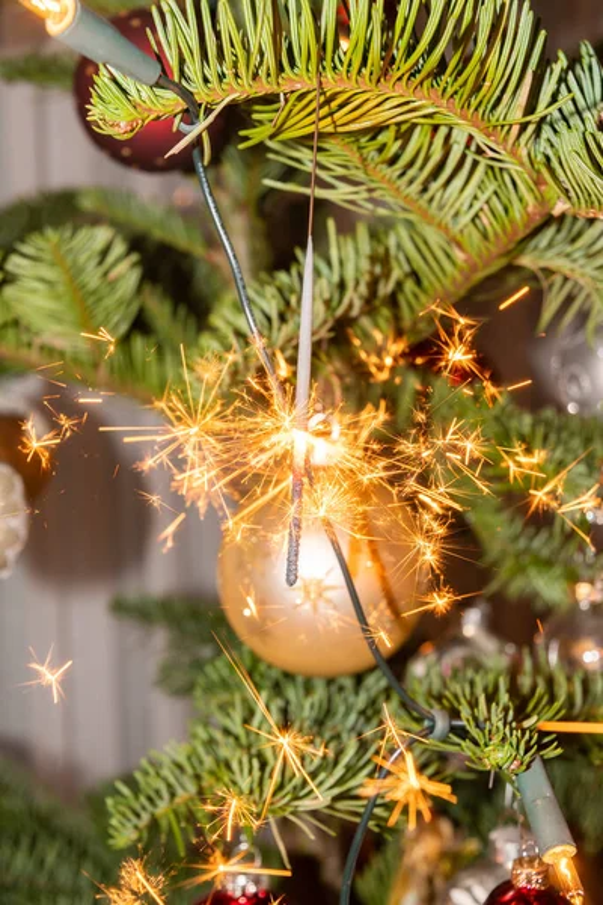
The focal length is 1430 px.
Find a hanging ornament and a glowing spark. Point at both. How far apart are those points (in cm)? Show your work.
Hanging ornament: pixel (320, 590), depth ≈ 41.5 cm
Glowing spark: pixel (279, 739), depth ≈ 44.5 cm
Gap in the image plane ≈ 5.1 cm
Depth gap = 44.5 − 41.5 = 3.0 cm
Total distance = √(gap in the image plane² + depth gap²) = √(5.1² + 3.0²) = 5.9 cm
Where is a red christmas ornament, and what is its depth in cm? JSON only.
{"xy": [151, 131], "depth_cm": 46.7}
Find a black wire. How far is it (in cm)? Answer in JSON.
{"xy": [281, 397], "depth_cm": 38.1}
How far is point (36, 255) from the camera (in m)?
0.494
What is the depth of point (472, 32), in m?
0.381
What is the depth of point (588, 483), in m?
0.480
